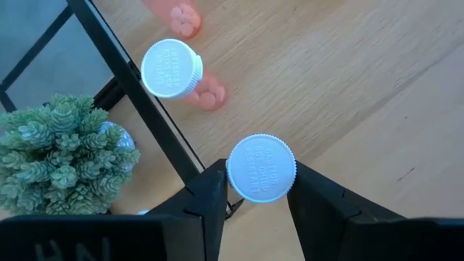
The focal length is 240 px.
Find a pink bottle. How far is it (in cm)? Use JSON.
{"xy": [176, 11], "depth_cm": 16.3}
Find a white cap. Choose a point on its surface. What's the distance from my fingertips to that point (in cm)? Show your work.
Where the fingertips would meet: at (255, 174), depth ≈ 11.0 cm
White cap: at (171, 61), depth ≈ 10.7 cm
Ahead = object depth − fingertip depth = 10.7 − 11.0 = -0.3 cm
Right of the fingertips ≈ -3.9 cm
Down from the fingertips ≈ -5.2 cm
Total distance = √(ahead² + right² + down²) = √((-0.3)² + (-3.9)² + (-5.2)²) = 6.5 cm
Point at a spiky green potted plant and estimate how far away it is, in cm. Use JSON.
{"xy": [68, 158], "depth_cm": 23.0}
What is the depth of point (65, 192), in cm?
22.4
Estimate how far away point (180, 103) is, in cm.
16.8
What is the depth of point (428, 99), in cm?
25.9
